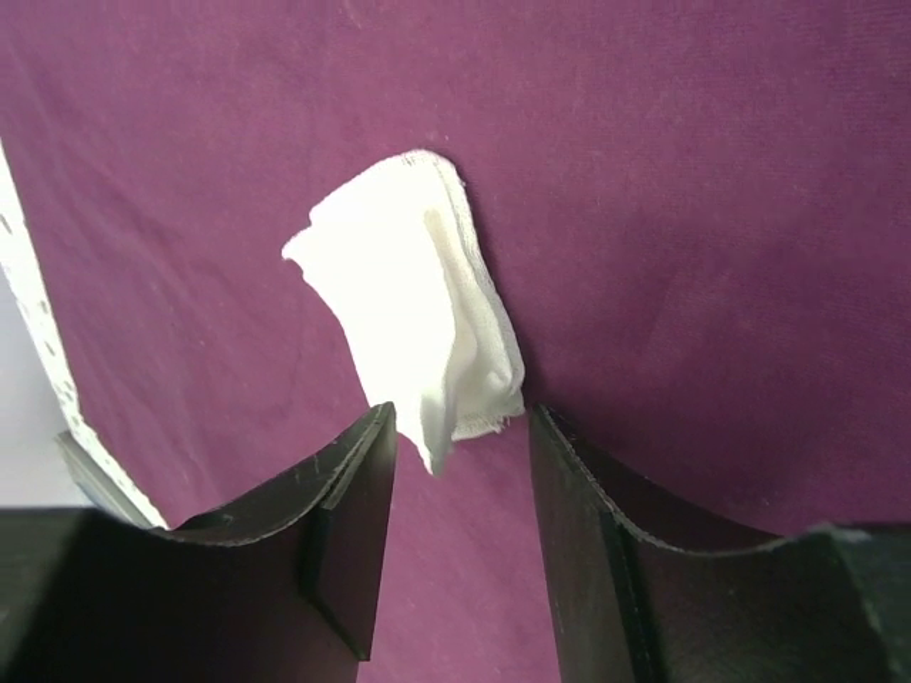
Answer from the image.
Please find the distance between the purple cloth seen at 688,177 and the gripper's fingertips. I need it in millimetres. 81 mm
